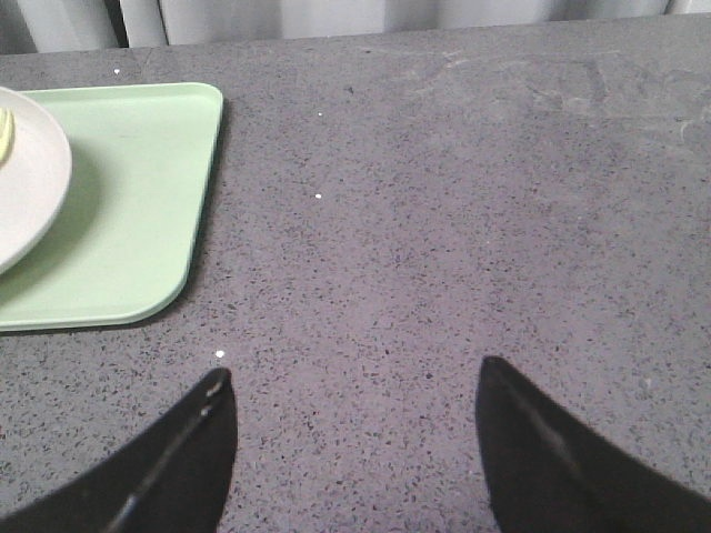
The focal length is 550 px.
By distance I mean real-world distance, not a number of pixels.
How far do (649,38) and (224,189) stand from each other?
0.444 meters

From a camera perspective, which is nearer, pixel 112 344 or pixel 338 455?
pixel 338 455

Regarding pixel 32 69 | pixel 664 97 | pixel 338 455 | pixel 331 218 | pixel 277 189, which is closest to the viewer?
pixel 338 455

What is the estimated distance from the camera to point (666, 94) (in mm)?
472

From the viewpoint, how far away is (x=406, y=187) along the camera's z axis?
402mm

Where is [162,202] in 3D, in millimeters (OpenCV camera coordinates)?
(-137, -37, 397)

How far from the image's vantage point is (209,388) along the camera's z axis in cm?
10.1

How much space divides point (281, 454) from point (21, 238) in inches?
9.33

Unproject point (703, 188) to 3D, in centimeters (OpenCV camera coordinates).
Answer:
(24.7, -4.6, 38.8)

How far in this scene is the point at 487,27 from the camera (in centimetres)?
57.8

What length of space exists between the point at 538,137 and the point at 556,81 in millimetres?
91

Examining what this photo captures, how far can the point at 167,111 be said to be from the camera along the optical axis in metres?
0.482

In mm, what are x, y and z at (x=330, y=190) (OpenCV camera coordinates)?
(-16, -47, 403)

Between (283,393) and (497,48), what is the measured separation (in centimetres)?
41.7

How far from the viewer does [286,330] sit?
1.041 feet

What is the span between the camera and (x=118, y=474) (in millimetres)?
75

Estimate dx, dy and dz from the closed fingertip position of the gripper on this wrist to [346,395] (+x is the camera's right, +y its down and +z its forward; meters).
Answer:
(-0.006, 0.043, 0.170)

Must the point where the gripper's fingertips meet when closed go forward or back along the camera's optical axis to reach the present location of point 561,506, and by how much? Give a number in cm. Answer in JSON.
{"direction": "back", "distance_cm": 4.3}

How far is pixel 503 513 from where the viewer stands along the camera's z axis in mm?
99

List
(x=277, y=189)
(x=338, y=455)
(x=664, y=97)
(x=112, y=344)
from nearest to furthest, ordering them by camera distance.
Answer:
(x=338, y=455) → (x=112, y=344) → (x=277, y=189) → (x=664, y=97)

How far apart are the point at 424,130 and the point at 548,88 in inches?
5.05

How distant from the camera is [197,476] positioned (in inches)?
3.43

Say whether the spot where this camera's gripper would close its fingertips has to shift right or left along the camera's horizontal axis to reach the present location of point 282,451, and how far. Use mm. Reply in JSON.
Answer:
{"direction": "left", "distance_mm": 37}

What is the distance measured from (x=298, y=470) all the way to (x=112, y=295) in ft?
0.532

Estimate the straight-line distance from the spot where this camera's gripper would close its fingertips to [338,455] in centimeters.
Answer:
16.3

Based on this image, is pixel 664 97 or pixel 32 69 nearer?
pixel 664 97

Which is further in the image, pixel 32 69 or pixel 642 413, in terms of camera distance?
pixel 32 69
